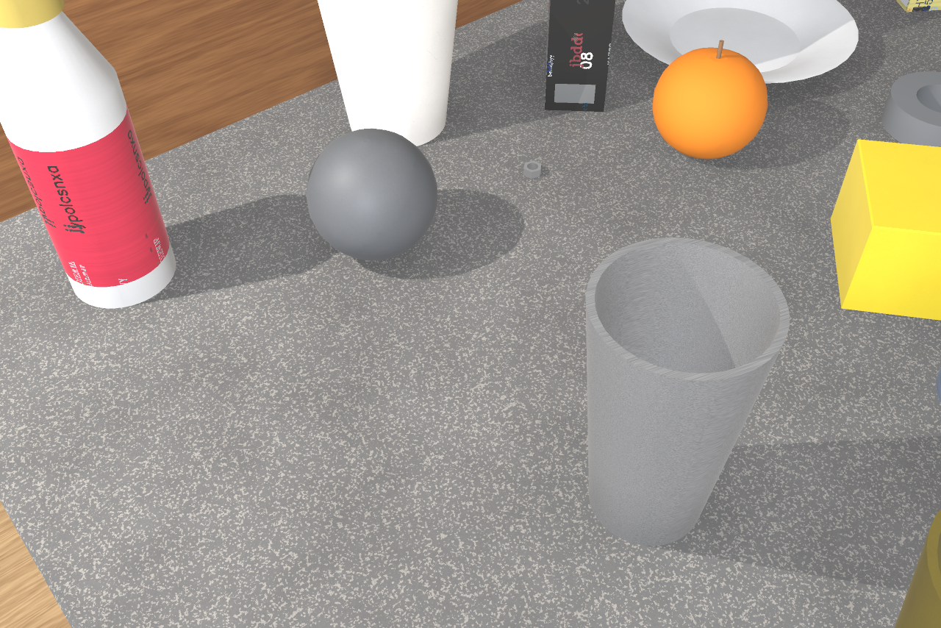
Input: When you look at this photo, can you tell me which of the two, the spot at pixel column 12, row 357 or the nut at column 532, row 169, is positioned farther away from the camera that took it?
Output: nut at column 532, row 169
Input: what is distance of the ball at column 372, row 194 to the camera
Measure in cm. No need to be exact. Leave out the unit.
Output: 45
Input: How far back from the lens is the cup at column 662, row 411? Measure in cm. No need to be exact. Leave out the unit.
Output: 31
